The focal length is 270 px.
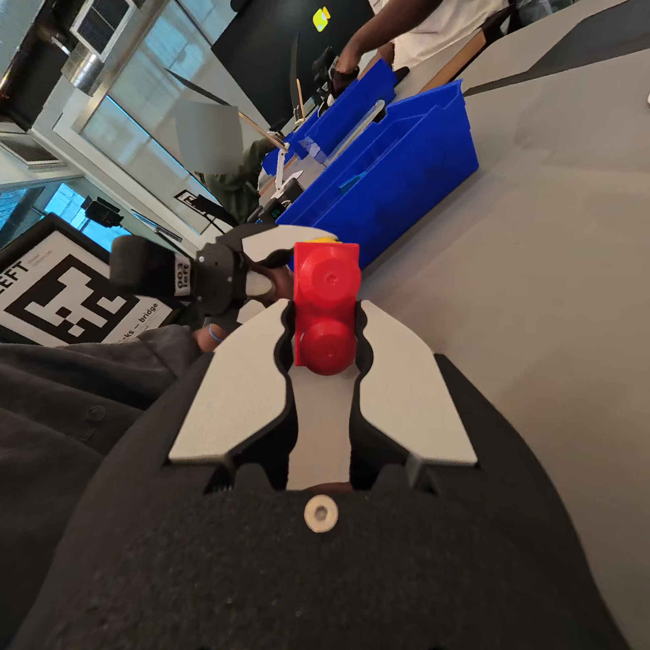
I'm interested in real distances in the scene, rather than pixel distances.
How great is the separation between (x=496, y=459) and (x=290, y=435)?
0.05m

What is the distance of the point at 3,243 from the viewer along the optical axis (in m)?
3.78

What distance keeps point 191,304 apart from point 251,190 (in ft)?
5.80

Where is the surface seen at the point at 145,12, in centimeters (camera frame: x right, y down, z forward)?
(-218.6, -381.2, 332.5)

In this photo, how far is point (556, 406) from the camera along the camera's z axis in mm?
162

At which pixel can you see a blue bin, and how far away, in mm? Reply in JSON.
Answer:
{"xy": [404, 182], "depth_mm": 344}

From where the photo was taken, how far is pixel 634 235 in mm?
189

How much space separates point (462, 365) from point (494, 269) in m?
0.10

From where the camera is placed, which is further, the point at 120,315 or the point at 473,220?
the point at 120,315

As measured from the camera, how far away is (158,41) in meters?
3.63

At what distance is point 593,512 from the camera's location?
129mm

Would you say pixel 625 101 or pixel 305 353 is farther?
pixel 625 101

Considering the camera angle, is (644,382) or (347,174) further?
(347,174)

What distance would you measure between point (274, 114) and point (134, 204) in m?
2.75

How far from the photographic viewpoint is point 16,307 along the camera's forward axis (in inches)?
20.14

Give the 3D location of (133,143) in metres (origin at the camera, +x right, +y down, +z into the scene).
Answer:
(-2.902, -2.758, 4.141)

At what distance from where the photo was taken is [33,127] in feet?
11.71

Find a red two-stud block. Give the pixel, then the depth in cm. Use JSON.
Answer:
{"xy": [327, 299], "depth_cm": 11.6}

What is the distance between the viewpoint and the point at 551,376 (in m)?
0.17
